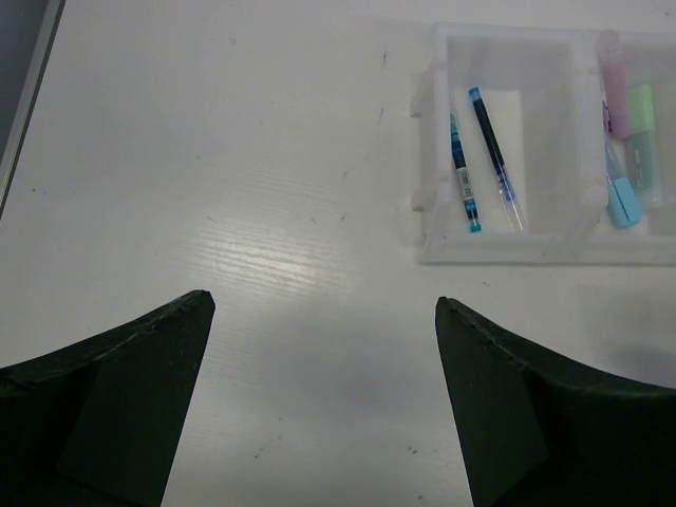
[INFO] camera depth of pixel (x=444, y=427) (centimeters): 35.9
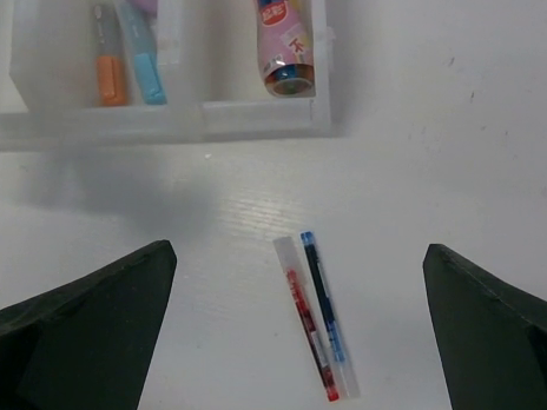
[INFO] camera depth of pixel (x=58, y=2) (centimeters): 40.1
